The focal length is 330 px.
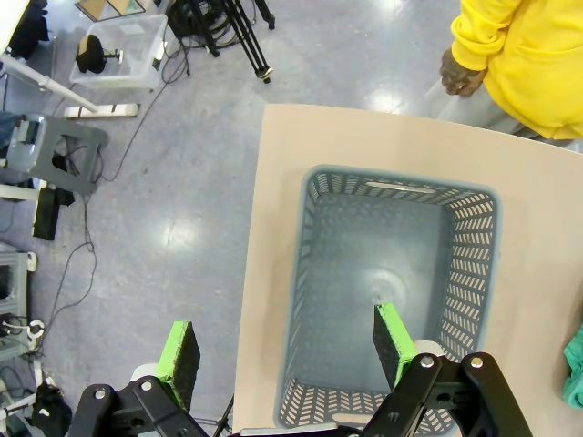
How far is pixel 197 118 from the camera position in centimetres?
142.0

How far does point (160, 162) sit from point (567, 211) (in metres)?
1.493

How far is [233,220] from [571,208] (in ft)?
3.938

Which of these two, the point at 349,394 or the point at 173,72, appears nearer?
the point at 349,394

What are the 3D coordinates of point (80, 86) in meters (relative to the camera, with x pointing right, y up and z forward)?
(-1.223, 0.795, 1.541)

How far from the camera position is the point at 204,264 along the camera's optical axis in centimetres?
138.2

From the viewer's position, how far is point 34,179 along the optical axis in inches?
61.38

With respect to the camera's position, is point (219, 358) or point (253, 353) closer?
point (253, 353)

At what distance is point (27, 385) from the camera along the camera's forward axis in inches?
58.38

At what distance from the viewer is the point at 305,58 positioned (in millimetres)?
1374

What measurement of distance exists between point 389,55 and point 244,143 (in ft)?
2.562

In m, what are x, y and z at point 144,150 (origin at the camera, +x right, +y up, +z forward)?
(-0.692, 0.340, 1.446)

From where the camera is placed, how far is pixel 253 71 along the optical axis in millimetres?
1399

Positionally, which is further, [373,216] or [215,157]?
[215,157]

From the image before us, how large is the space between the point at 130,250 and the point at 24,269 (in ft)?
2.419

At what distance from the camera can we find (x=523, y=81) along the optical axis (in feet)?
1.398

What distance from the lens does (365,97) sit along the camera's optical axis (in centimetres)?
133.7

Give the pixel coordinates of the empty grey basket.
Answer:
(310, 273)
